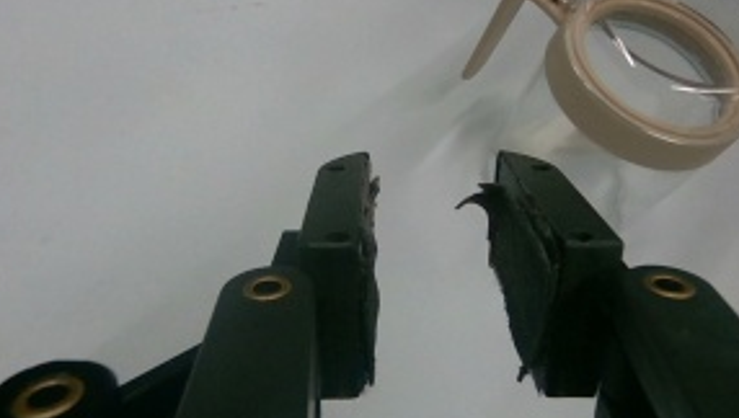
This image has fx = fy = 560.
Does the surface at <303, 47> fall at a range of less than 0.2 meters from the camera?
Nope.

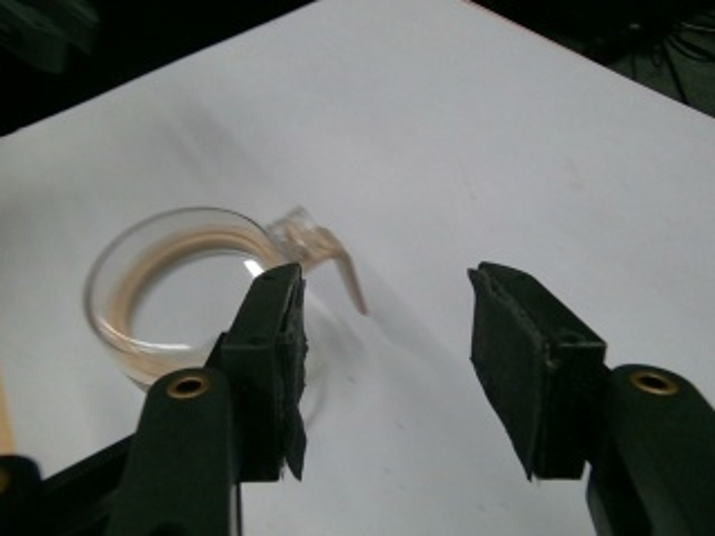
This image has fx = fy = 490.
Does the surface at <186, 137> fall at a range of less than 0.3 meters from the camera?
Nope.

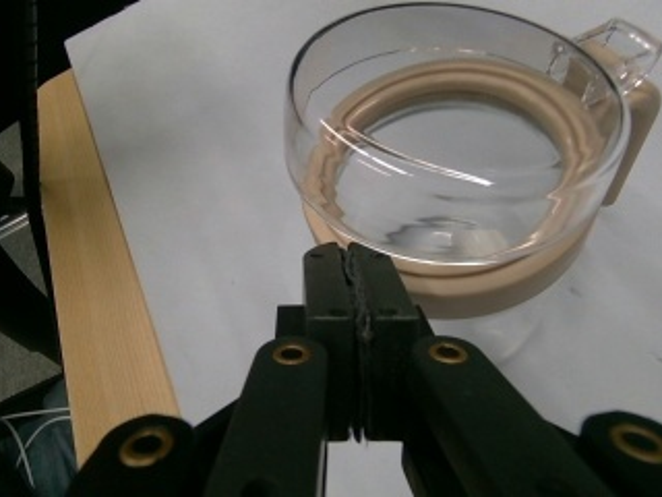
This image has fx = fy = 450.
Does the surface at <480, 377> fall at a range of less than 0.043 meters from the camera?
Nope.

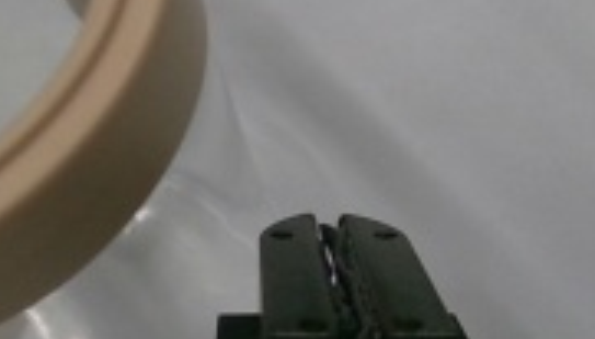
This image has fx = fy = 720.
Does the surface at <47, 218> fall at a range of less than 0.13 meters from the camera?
Yep.

